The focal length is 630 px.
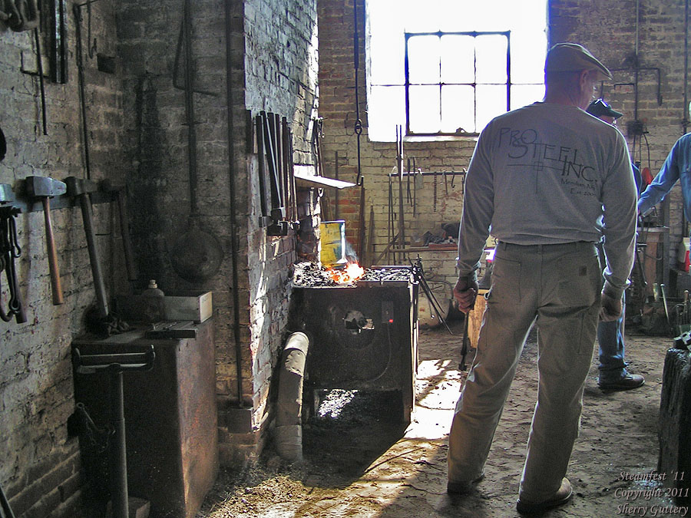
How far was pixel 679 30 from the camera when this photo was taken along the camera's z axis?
7.32 m

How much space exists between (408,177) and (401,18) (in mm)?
1978

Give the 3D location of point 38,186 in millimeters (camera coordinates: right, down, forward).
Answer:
(-1274, -302, 2600)

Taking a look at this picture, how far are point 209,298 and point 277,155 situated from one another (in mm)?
1001

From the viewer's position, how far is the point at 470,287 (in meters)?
2.98

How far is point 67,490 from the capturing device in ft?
9.46

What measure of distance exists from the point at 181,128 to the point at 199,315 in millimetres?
1024

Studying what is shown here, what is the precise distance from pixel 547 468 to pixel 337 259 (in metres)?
2.46

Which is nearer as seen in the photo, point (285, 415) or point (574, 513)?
point (574, 513)

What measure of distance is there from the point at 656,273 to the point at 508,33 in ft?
10.9

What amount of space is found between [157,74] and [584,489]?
3.15m

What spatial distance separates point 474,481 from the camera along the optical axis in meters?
3.25

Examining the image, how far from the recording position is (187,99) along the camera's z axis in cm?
336

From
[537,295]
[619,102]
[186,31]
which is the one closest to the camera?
[537,295]

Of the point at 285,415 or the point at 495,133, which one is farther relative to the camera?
the point at 285,415

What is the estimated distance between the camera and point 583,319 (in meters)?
2.73

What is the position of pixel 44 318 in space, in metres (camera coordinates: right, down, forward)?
(-1.32, 0.26, 2.76)

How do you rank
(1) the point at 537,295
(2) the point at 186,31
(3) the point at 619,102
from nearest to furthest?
(1) the point at 537,295, (2) the point at 186,31, (3) the point at 619,102

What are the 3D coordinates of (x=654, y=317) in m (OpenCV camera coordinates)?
(3.23, 0.61, 6.56)

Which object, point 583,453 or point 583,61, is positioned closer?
point 583,61

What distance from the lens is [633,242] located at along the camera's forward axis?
278 cm

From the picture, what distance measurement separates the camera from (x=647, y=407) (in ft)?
14.3

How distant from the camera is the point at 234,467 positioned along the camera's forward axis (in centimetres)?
353
